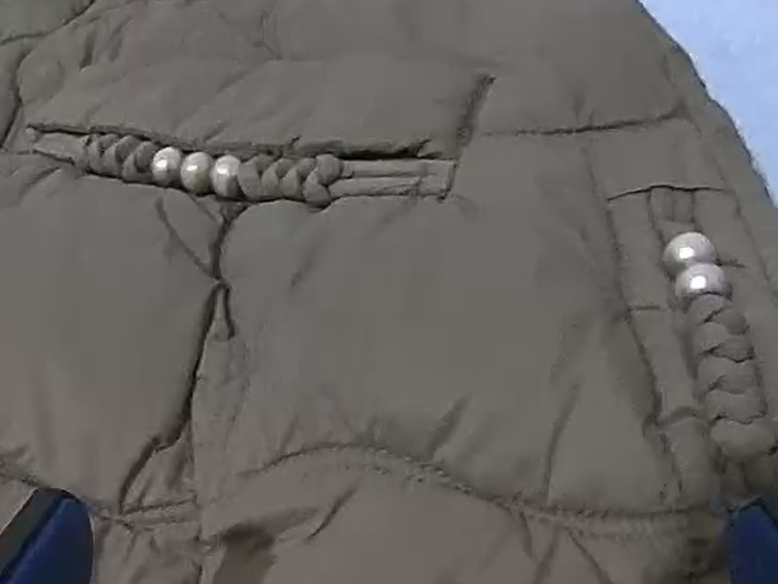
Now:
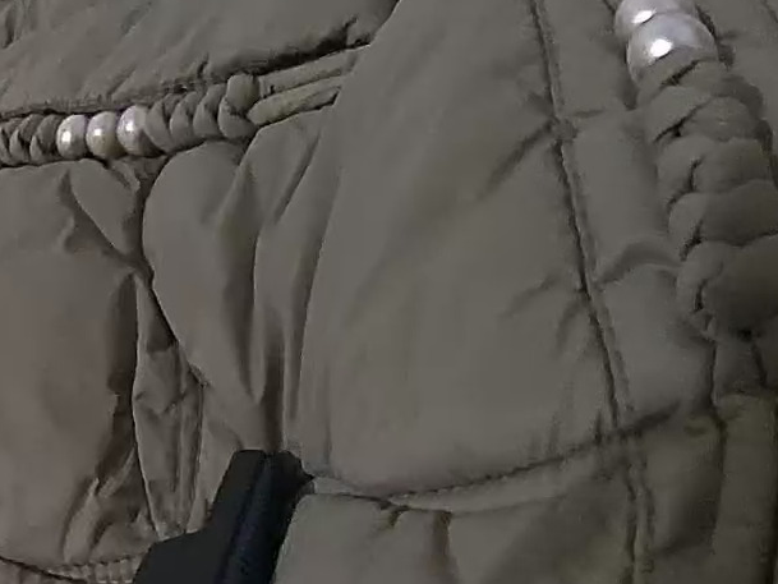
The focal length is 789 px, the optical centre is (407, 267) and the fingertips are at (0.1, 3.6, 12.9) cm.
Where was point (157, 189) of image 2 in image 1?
[237, 226]
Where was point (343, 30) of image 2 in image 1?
[419, 144]
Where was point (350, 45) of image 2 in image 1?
[422, 157]
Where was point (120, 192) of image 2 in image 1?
[205, 221]
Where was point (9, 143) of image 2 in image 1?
[104, 155]
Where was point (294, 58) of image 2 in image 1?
[375, 154]
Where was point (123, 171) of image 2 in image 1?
[208, 206]
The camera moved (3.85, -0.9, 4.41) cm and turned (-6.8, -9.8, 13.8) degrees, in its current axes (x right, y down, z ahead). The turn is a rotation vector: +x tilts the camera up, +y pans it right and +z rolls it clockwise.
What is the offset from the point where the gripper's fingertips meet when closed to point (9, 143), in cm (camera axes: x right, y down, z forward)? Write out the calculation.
Same point in image 1: (104, 155)
Lens distortion: too large to triangulate
Depth ~ 16.9 cm
Right of the camera ~ -9.5 cm
Down from the camera ~ -2.9 cm
From the fingertips = (right, down, depth) - fingertips = (-9.5, -2.9, 16.9) - (0.1, 3.6, 12.9) = (-9.6, -6.5, 4.0) cm
Between the fingers? no
